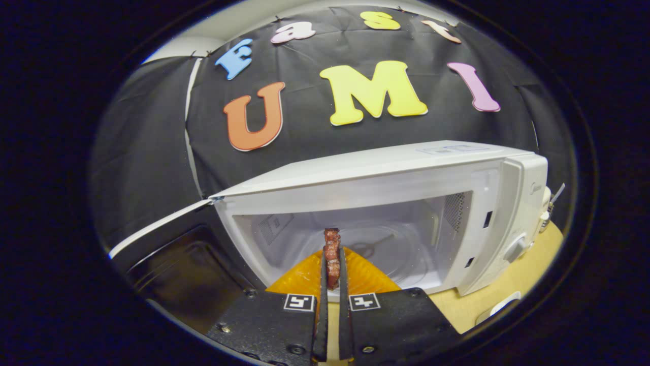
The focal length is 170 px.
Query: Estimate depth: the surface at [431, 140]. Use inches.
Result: 17.7 in
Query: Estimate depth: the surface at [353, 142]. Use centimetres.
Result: 51.9 cm
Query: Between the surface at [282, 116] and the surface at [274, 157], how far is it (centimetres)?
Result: 17.8 cm
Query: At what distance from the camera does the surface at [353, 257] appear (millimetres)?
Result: 124 mm
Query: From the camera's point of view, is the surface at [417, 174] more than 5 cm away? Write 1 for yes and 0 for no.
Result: 1
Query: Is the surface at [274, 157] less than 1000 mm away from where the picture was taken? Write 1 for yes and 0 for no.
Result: 1
